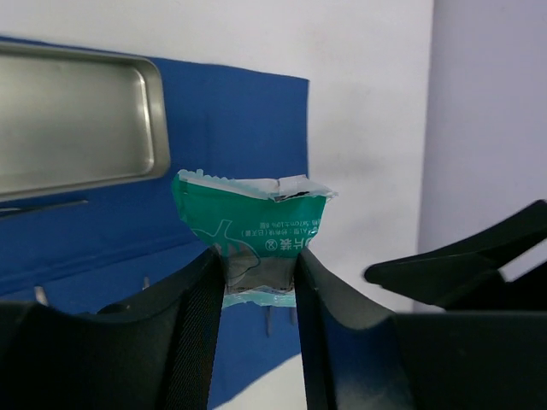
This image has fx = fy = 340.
<question>Check the photo: how much farther is the point at [290, 54] than the point at [95, 42]?</question>
<answer>135 mm</answer>
<question>Check the photo: how much farther is the point at [273, 380] than the point at [94, 61]?</question>
<answer>194 mm</answer>
<question>Check the photo: how much farther is the point at [433, 203] than the point at [190, 309]?</question>
<answer>611 mm</answer>
